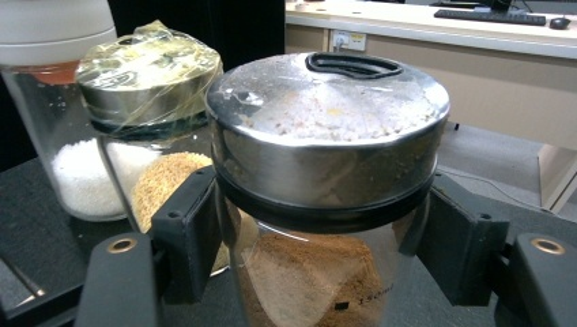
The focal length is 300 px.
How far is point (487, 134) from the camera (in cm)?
197.3
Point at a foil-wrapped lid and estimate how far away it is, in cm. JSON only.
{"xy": [147, 72], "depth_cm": 10.5}
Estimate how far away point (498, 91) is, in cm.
123.5
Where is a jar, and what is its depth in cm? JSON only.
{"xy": [53, 29], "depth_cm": 13.0}
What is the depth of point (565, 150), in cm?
136.7
